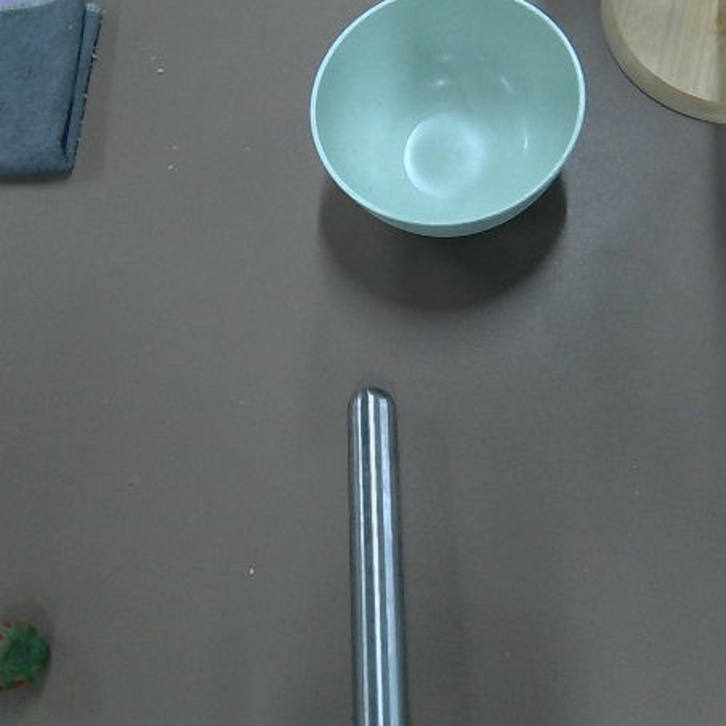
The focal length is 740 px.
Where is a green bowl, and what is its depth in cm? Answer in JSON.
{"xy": [446, 109], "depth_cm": 41.2}
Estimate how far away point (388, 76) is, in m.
0.400
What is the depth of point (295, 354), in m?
0.394
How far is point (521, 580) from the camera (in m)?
0.351
